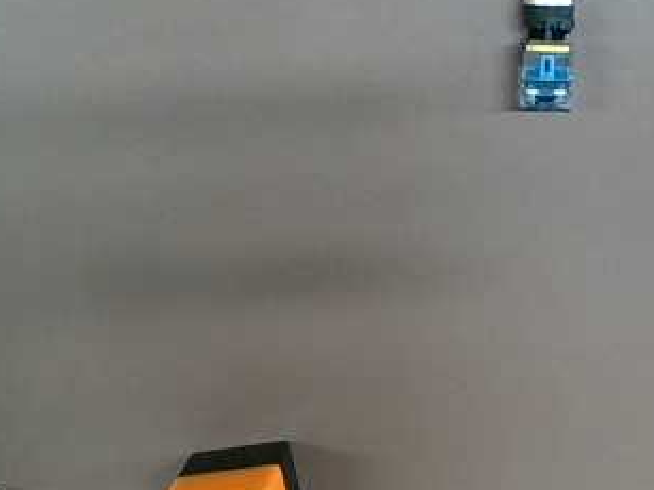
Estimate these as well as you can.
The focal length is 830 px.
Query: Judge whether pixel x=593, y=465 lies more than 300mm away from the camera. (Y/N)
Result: Y
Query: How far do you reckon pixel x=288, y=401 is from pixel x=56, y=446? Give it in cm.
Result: 16.8cm
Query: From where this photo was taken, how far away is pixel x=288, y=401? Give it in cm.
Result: 57.1cm
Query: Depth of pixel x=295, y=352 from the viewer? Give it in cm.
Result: 56.0cm
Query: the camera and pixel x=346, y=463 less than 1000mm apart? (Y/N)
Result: Y
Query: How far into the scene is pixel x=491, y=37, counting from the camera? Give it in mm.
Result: 484mm
